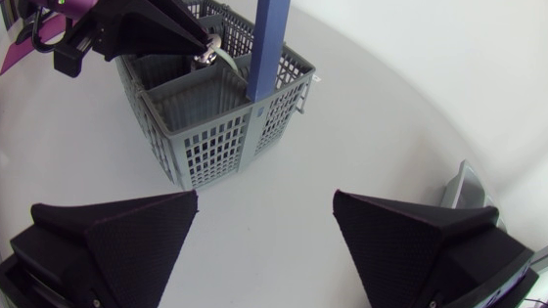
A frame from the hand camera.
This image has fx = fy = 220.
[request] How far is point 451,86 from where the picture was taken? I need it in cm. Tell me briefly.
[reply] 42 centimeters.
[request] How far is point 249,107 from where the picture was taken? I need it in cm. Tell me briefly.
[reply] 16 centimeters.
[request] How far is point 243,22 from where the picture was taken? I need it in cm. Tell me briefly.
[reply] 23 centimeters.
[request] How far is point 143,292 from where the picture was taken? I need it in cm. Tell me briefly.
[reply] 6 centimeters.
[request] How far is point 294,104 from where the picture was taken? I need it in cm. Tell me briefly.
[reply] 22 centimeters.
